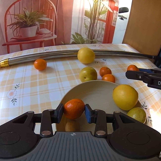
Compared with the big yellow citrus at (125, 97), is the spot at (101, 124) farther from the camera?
No.
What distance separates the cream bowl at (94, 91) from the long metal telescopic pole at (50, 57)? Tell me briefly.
That's roughly 19.6 cm.
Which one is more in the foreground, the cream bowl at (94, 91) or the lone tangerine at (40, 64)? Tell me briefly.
The cream bowl.
